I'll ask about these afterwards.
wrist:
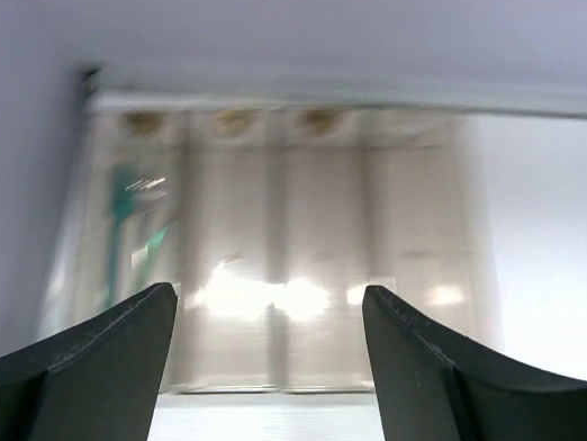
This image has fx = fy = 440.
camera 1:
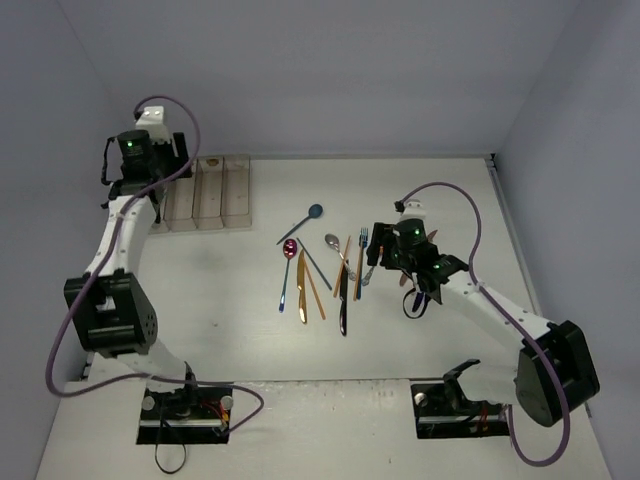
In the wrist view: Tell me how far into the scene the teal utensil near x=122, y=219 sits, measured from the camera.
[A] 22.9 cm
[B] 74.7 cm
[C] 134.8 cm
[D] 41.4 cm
D
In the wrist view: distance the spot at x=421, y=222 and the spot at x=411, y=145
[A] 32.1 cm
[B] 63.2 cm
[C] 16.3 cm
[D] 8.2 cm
D
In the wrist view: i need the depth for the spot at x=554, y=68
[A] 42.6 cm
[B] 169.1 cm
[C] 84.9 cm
A
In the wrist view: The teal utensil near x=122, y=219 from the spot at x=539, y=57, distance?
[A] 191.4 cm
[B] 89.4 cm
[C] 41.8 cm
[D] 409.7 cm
C
